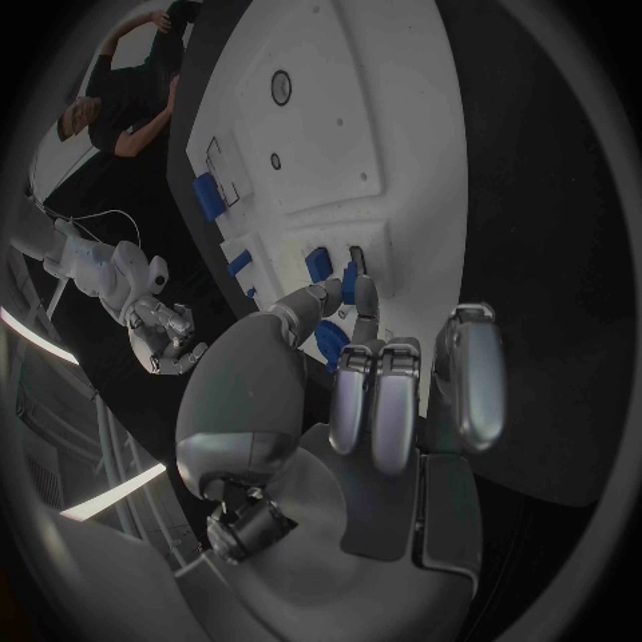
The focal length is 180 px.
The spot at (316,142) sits 93 mm from the camera.
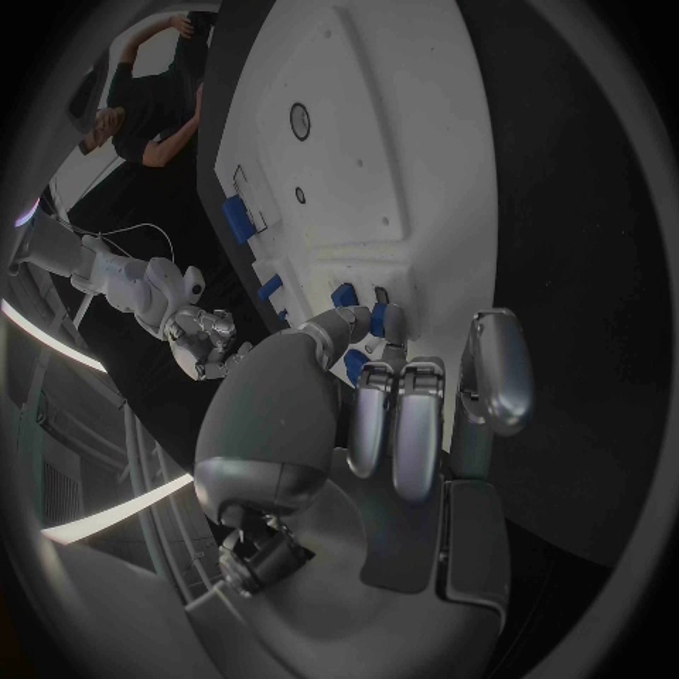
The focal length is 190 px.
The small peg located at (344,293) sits 151 mm from the camera.
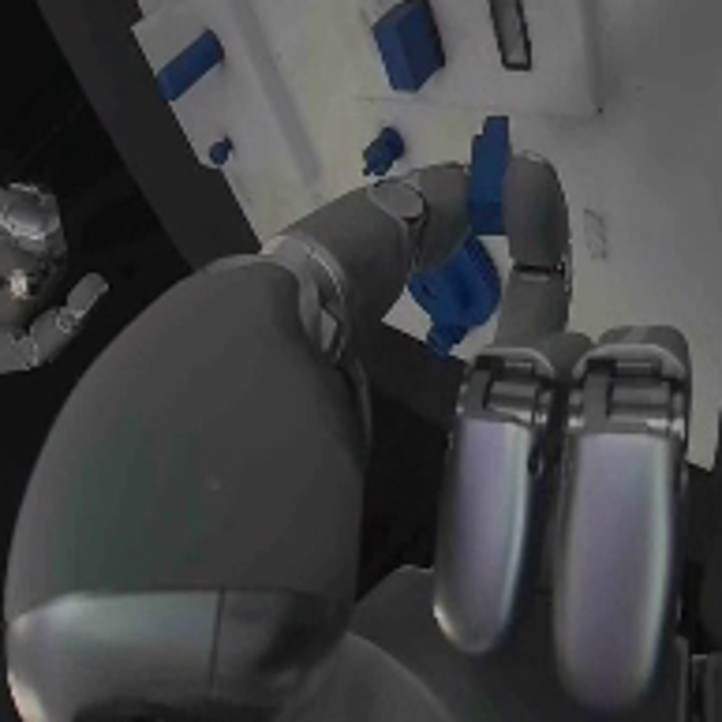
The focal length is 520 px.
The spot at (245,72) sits 242 mm from the camera.
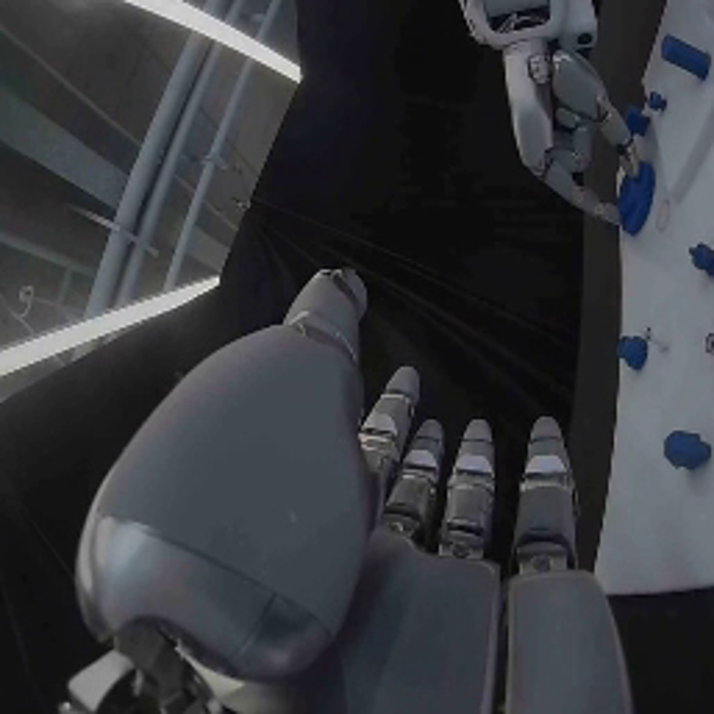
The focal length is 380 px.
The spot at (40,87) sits 1423 mm from the camera.
